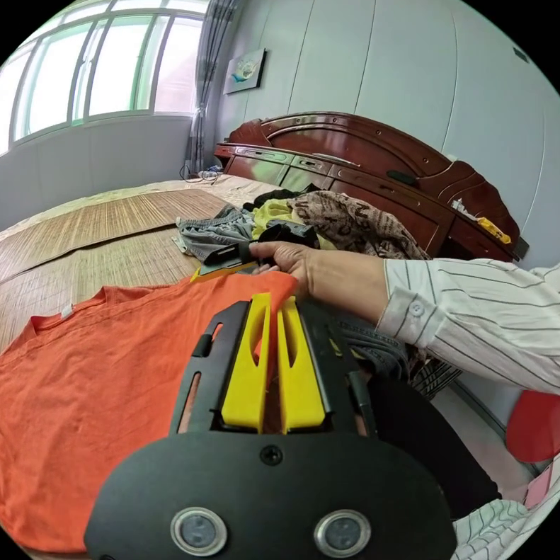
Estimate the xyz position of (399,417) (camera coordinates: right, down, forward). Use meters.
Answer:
(0.185, 0.201, 0.225)

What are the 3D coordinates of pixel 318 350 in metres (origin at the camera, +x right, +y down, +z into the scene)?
(0.017, 0.030, 0.083)

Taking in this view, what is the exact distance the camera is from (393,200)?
0.857m

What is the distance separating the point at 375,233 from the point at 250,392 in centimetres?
48.8

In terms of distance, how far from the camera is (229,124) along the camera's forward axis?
5.837ft

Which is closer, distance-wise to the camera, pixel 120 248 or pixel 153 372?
pixel 153 372

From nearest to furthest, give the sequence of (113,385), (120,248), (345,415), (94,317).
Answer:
1. (345,415)
2. (113,385)
3. (94,317)
4. (120,248)

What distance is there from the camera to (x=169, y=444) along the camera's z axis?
3.9cm

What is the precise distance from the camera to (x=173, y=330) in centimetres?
31.9

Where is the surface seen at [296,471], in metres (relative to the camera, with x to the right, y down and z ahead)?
(0.005, 0.050, 0.037)

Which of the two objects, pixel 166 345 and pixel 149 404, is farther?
pixel 166 345

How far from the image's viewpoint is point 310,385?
0.069 metres

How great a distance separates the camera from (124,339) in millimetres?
275

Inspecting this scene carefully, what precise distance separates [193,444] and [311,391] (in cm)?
4.5

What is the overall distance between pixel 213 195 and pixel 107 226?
0.654m

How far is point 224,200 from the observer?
107.3cm

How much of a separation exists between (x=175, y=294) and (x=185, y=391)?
0.378 meters

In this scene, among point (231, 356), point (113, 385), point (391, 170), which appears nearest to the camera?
point (231, 356)

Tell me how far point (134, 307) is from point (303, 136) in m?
1.482

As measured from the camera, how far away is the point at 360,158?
101.3cm

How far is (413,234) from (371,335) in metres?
0.715

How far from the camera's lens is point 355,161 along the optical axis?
103.9cm

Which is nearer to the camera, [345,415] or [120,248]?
[345,415]
